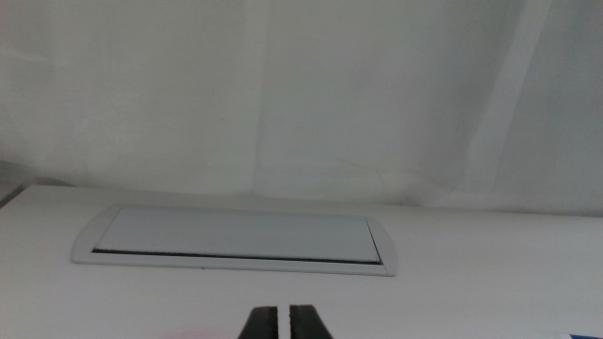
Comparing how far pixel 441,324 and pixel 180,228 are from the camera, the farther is pixel 180,228.
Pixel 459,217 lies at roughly 55 cm from the camera.
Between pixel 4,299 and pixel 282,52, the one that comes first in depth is pixel 4,299.
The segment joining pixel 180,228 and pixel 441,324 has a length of 29 cm.
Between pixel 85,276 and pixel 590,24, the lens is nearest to pixel 85,276.
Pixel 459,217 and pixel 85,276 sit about 43 cm from each other.
